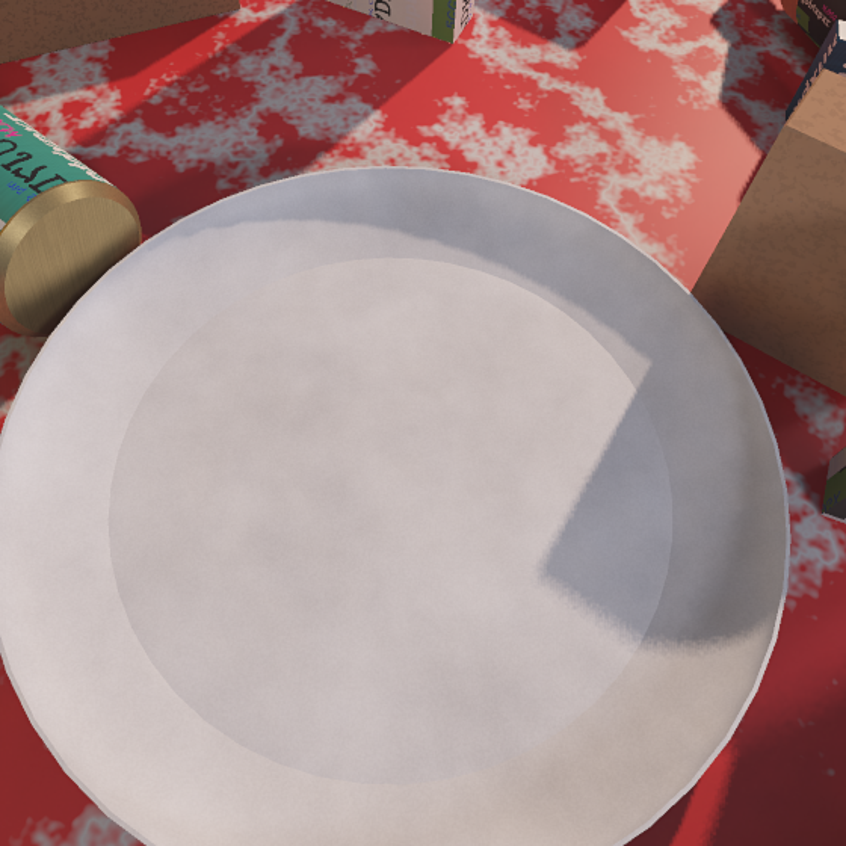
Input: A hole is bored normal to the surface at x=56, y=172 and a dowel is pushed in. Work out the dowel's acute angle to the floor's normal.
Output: 26 degrees
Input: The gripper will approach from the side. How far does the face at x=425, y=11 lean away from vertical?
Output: 0 degrees
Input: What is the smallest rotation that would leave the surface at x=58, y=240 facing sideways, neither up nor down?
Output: 0 degrees
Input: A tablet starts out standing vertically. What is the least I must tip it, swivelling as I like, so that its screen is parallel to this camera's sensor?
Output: 63 degrees
